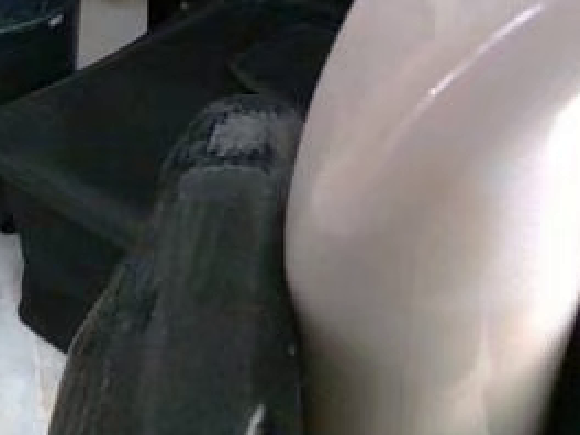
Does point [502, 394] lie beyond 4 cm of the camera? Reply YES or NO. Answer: YES
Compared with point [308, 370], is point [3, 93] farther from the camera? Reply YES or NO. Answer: YES
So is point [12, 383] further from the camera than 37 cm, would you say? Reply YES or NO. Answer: YES
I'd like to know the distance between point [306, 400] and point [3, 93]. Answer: About 91.8 cm
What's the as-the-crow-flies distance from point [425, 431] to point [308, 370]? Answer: About 1.0 cm
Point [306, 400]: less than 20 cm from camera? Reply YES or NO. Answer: YES
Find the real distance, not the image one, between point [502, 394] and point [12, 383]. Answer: About 88.5 cm
